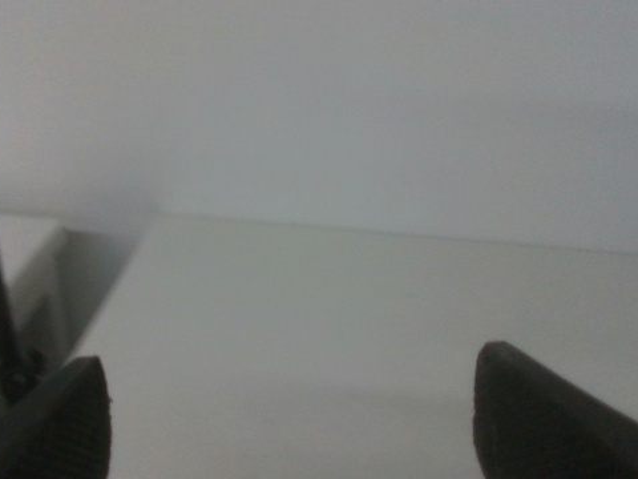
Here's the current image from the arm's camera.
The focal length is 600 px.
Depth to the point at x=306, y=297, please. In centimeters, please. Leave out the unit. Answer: 57.9
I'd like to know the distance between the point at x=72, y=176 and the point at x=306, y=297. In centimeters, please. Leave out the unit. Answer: 32.0
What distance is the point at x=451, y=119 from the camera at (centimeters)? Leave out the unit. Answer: 62.5
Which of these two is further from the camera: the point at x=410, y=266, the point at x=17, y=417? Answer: point at x=410, y=266
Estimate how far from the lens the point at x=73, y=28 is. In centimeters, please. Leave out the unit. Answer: 59.8
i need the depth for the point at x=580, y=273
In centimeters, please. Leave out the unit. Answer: 64.6
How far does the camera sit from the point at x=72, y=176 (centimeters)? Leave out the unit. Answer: 68.4
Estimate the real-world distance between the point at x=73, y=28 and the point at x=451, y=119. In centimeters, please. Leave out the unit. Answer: 39.3
